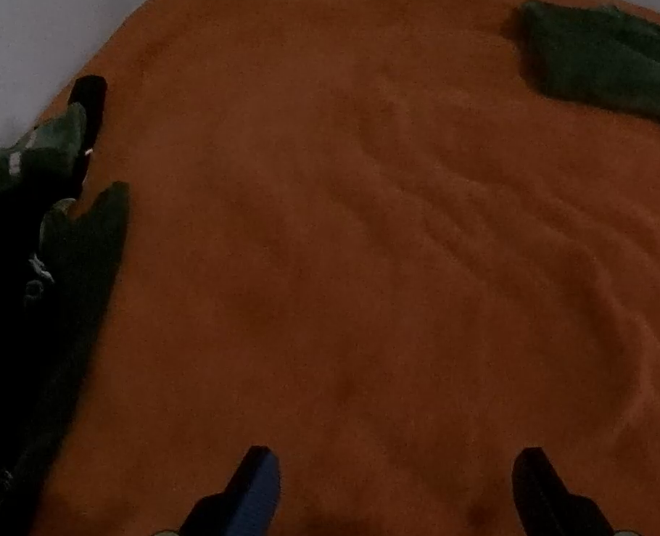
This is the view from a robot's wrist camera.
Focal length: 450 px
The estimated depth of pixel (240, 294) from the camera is fifteen inches.
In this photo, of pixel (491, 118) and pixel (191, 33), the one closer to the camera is pixel (491, 118).
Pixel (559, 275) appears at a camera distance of fourteen inches.
